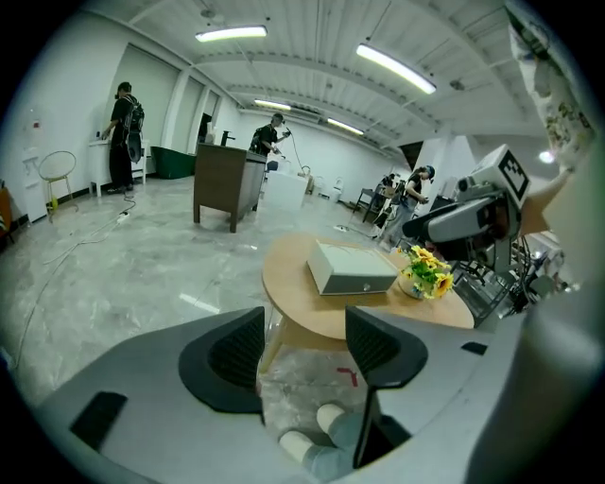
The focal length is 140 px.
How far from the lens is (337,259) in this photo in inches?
14.01

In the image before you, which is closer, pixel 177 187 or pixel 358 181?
pixel 177 187

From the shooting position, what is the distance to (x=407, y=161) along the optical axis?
153.05 inches

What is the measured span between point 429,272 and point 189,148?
17.558 ft

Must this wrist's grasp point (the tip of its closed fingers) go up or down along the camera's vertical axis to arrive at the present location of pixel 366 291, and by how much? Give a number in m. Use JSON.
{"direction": "down", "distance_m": 0.094}

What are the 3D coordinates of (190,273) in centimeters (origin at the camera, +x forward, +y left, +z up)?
(73.3, 72.5, -21.2)

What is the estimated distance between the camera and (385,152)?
14.626ft

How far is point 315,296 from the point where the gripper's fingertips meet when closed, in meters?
0.23

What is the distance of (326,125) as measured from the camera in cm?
419.9

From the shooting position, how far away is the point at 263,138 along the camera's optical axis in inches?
93.57

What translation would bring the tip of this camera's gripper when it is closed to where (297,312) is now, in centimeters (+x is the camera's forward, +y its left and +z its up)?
(16.0, 2.7, -9.4)

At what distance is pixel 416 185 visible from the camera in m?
1.72

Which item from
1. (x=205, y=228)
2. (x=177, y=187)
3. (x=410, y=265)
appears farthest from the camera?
(x=177, y=187)

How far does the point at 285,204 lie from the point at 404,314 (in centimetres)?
258.5

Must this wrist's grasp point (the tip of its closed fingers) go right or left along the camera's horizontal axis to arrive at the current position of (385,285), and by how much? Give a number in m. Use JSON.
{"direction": "right", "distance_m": 0.227}

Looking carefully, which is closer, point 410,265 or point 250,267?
point 410,265

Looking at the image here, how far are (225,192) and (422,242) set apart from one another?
3.29 metres

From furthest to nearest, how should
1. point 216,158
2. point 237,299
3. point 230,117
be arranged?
point 230,117
point 216,158
point 237,299

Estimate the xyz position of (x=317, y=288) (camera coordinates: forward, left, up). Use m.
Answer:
(0.349, -0.027, -0.125)

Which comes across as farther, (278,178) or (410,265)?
(278,178)

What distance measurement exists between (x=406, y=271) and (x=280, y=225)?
1.58 meters

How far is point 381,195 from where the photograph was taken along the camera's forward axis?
3.46 m

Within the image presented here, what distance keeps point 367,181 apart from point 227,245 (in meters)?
5.47

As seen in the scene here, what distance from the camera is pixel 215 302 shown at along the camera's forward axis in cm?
65.1

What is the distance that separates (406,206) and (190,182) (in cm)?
404.5

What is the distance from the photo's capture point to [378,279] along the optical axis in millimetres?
360

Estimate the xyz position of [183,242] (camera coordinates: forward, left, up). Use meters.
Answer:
(0.933, 0.981, -0.021)
